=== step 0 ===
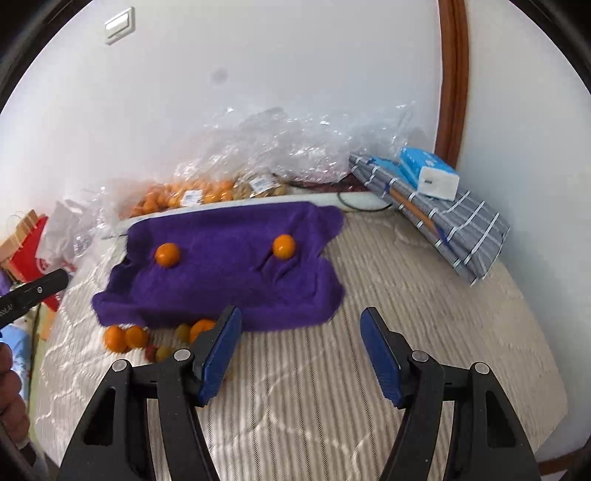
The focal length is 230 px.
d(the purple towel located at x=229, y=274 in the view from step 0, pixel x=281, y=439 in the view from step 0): 23 centimetres
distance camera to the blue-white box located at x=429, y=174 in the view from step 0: 35 centimetres
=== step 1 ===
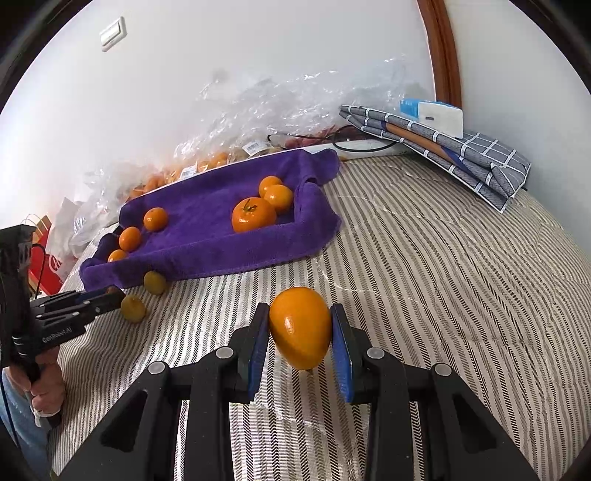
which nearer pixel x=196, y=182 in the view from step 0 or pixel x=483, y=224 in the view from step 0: pixel x=483, y=224 in the view from step 0
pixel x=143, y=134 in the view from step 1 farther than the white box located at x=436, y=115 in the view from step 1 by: 16 centimetres
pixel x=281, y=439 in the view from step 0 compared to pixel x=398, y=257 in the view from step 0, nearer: pixel x=281, y=439 in the view from step 0
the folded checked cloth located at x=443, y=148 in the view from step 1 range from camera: 22 centimetres
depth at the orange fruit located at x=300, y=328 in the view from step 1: 10 centimetres
